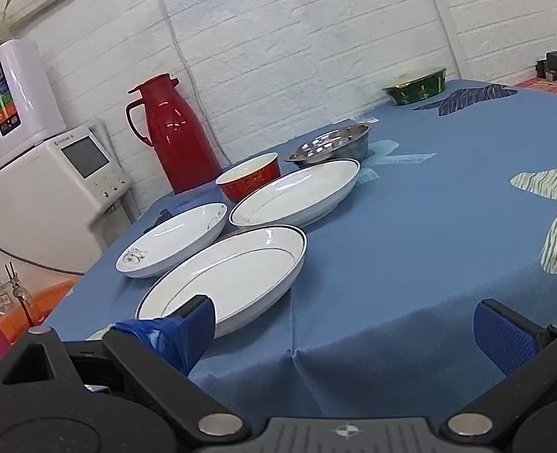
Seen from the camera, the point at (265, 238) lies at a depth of 0.452 metres.
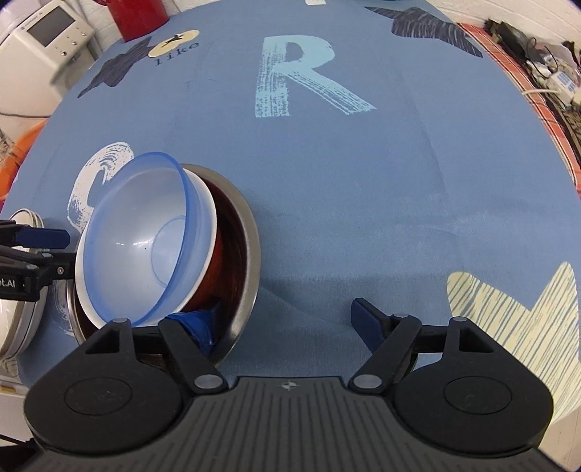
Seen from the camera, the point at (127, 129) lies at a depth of 0.275 metres.
